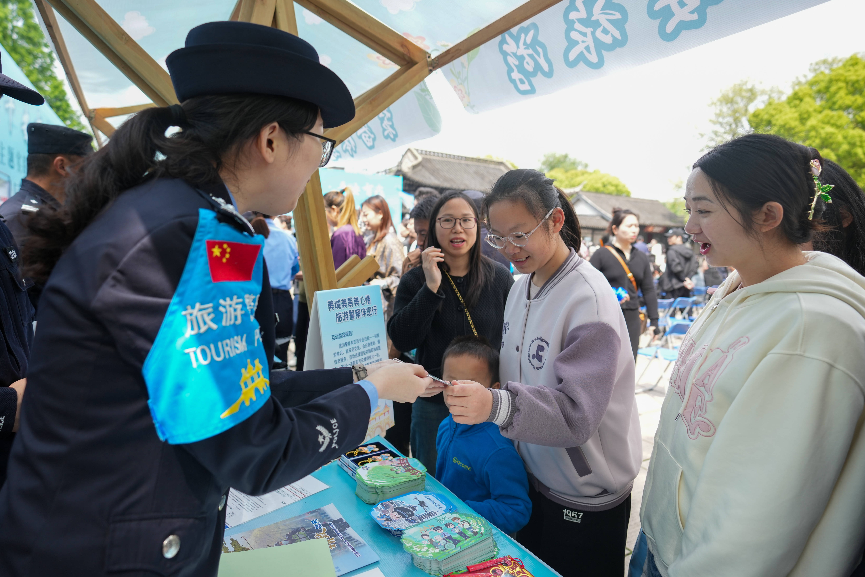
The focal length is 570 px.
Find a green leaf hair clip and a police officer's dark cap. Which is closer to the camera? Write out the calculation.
Green leaf hair clip: pixel (818, 188), depth ~ 96.9 cm
Police officer's dark cap: pixel (257, 68), depth ~ 79.3 cm
Depths: 79.3 < 96.9
Closer to the camera: police officer's dark cap
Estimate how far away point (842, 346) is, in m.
0.799
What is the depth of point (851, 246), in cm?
119.8
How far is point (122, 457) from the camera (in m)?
0.669
